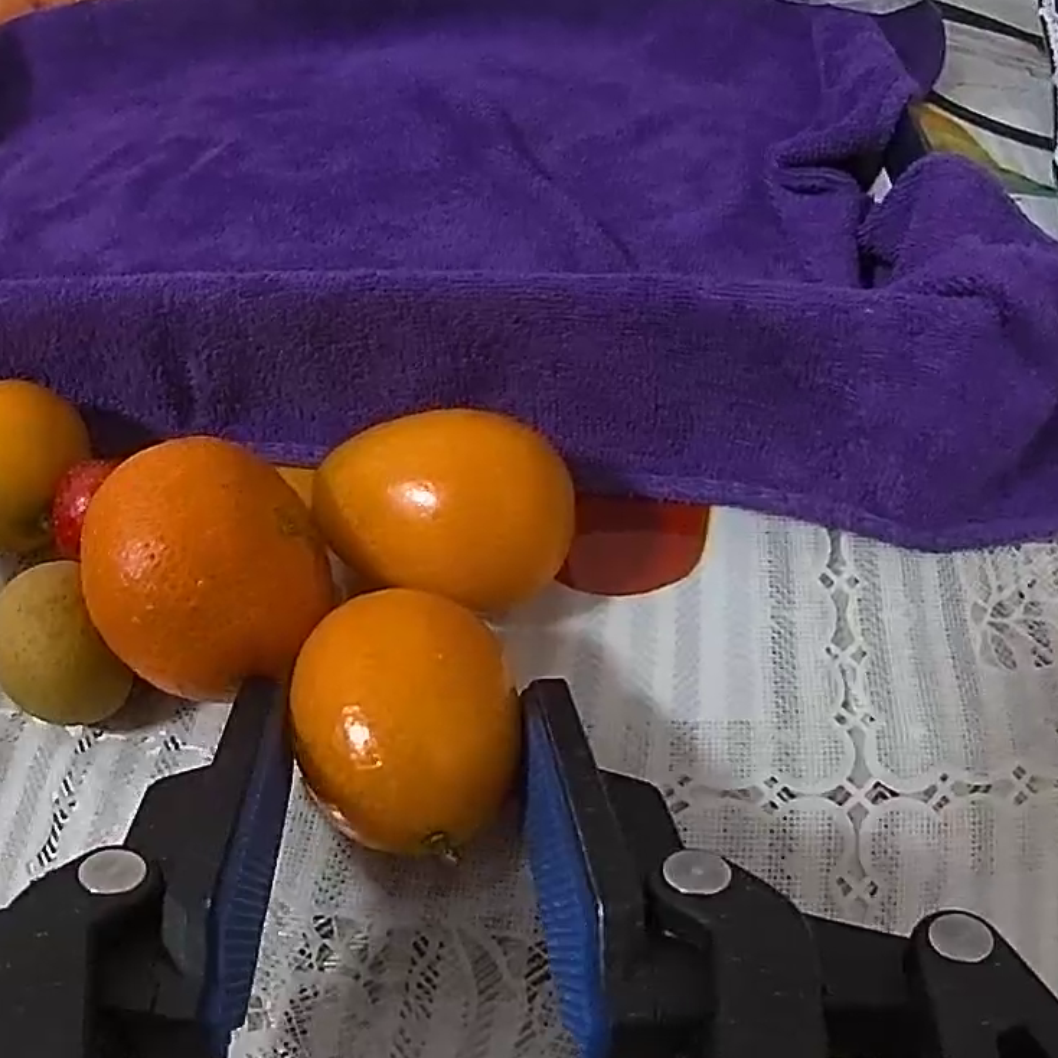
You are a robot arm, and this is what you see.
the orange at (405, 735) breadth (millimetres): 28
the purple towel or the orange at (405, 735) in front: orange
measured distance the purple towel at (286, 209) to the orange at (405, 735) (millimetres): 166
